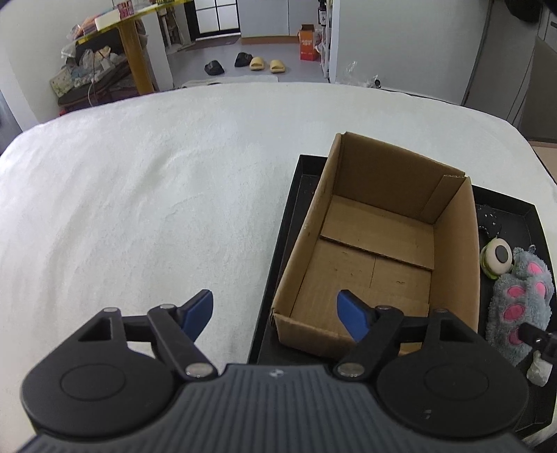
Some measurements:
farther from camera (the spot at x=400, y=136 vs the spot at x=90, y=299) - The spot at x=400, y=136
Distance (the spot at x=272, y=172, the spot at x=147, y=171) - 208 millimeters
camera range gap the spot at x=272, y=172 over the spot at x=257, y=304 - 107 millimeters
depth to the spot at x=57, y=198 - 370 millimeters
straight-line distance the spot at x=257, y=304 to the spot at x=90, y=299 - 214 millimeters
